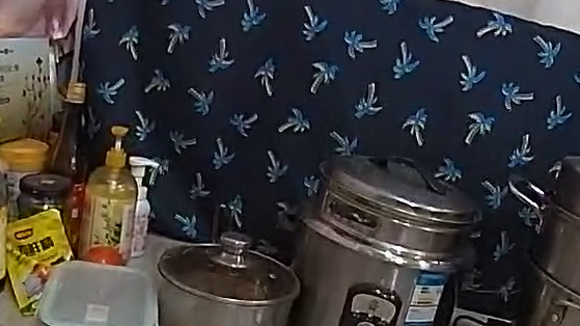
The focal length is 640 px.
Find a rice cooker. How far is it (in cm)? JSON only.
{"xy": [382, 256], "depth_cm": 79.9}
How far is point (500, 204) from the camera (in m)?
1.05
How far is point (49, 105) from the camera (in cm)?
100.4
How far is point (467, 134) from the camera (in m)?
1.01
